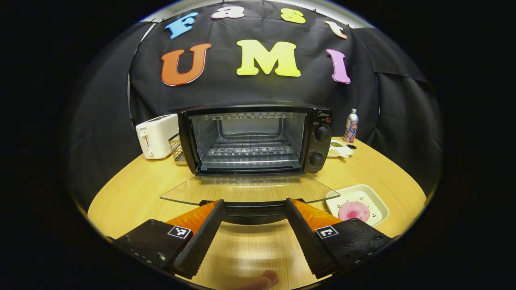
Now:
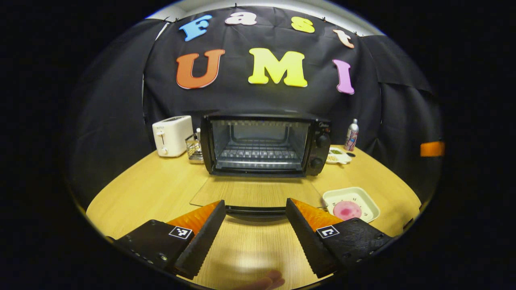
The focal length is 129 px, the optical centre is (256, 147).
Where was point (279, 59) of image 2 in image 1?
[269, 50]
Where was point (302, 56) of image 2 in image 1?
[293, 46]
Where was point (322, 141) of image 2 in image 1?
[321, 134]
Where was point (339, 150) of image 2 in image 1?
[339, 143]
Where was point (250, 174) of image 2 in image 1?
[240, 175]
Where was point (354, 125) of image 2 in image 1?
[353, 115]
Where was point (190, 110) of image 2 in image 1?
[176, 108]
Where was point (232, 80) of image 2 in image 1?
[219, 74]
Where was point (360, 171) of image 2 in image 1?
[363, 166]
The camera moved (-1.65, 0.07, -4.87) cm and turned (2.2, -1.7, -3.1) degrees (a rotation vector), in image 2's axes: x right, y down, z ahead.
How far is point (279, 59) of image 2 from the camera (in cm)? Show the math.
Same point in image 1: (269, 50)
Lens distortion: too large to triangulate
Depth by eye: about 56.9 cm
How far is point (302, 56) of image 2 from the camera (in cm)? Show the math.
Same point in image 1: (293, 46)
Lens distortion: too large to triangulate
Depth by eye: about 54.3 cm
